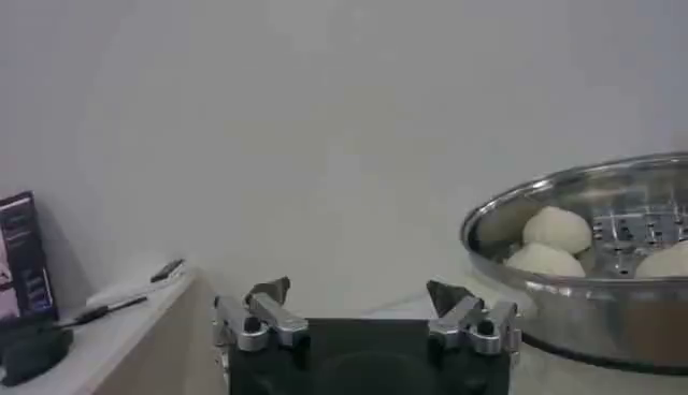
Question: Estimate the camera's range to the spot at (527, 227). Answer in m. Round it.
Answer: approximately 0.45 meters

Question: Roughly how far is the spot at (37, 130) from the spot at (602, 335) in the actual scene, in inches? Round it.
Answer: approximately 37 inches

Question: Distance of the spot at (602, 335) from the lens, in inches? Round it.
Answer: approximately 10 inches

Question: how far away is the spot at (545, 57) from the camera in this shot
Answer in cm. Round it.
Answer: approximately 62 centimeters

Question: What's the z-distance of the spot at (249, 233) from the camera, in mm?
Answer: approximately 718 millimeters

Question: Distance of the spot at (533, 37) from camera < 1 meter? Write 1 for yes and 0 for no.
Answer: 1

